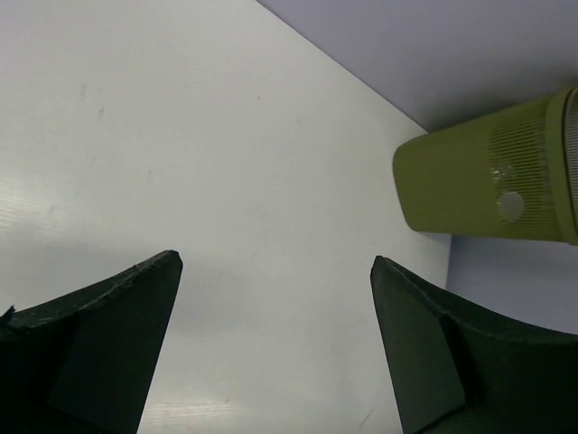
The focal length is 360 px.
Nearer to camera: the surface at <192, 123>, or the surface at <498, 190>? the surface at <192, 123>
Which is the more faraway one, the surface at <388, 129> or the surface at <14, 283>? the surface at <388, 129>
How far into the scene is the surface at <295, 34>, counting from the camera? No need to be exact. 0.58 m
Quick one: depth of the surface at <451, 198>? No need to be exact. 0.64 m
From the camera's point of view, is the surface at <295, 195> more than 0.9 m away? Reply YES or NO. NO
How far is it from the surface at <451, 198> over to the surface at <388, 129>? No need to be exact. 0.19 m
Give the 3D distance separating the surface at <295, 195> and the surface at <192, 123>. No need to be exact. 0.19 m
